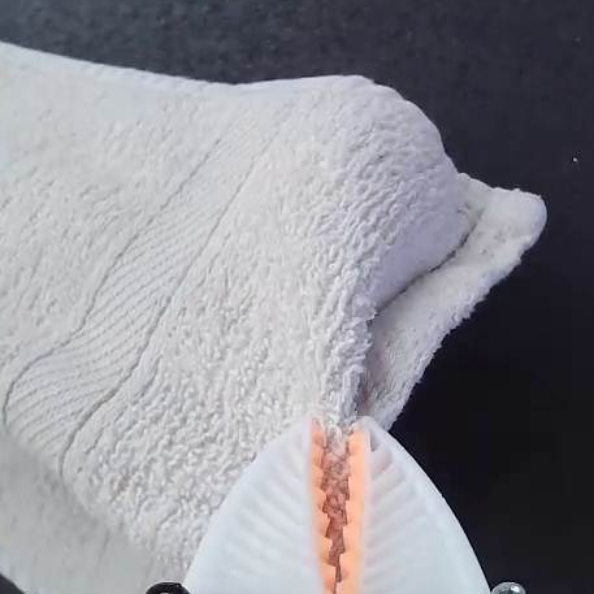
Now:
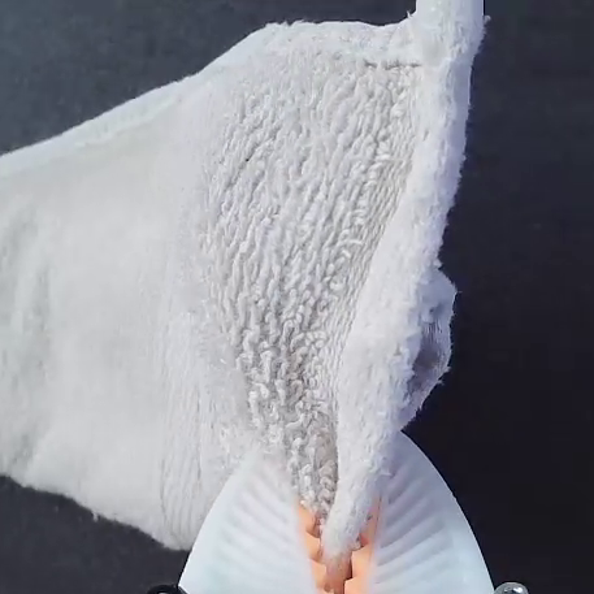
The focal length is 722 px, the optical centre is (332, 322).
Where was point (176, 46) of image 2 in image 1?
[269, 47]
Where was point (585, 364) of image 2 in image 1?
out of view
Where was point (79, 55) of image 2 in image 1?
[139, 36]
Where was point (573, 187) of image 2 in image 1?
out of view
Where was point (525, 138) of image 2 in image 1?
out of view
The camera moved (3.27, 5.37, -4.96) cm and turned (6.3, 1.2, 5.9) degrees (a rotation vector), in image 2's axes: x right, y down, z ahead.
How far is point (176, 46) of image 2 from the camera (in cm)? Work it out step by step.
Match in image 1: (269, 47)
Lens distortion: too large to triangulate
Depth by eye: about 27.4 cm
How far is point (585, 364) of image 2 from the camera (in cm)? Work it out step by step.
Match in image 1: out of view, so can't triangulate
Depth by eye: about 19.8 cm
